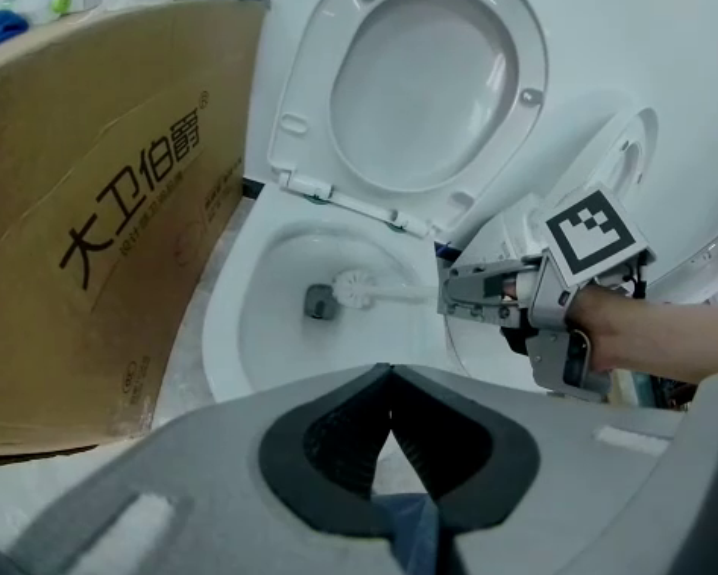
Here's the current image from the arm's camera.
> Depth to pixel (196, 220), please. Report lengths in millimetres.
493 mm
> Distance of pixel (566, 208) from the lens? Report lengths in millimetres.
127 mm
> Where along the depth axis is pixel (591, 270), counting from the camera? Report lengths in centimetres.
10.8 cm
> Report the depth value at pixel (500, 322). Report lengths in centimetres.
20.1 cm
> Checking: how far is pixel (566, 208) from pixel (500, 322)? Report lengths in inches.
4.8 in
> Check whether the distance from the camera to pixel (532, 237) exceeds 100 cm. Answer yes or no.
no
